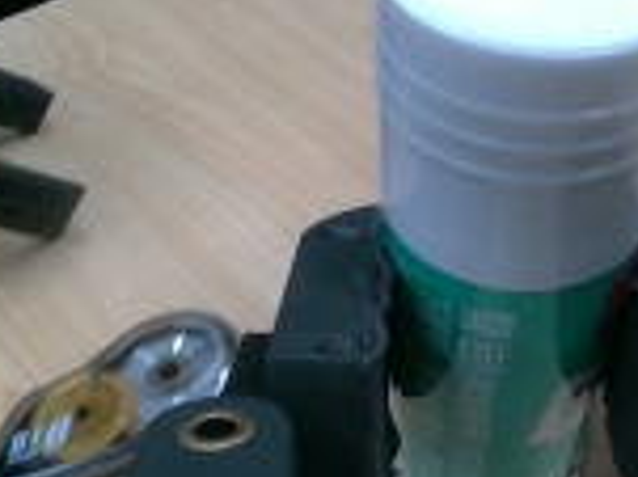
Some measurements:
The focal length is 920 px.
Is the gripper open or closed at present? Partly open, around an object.
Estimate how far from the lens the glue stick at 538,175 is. Around 7 centimeters.
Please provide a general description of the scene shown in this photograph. A cylindrical item with a pale cap and a green label stands in the foreground, beside black mechanical parts. Behind it is a light wood-grain surface, on which a clear-cased item with visible round wheels rests at the lower left. Two dark, blunt-ended objects extend into view from the left edge.
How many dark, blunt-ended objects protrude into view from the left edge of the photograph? Two.
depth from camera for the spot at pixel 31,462 Close to 27 centimeters.
